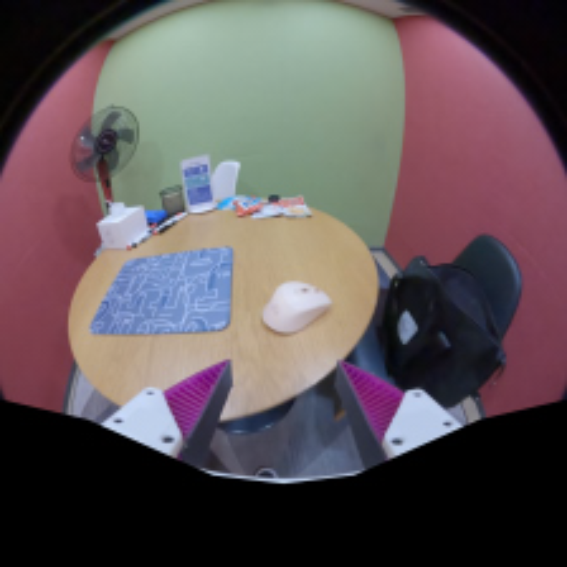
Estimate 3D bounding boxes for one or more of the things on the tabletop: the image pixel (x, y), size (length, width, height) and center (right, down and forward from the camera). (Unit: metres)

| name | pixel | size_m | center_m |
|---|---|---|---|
| white computer mouse | [292, 307] | [0.100, 0.055, 0.051] | [0.020, 0.038, 0.335] |

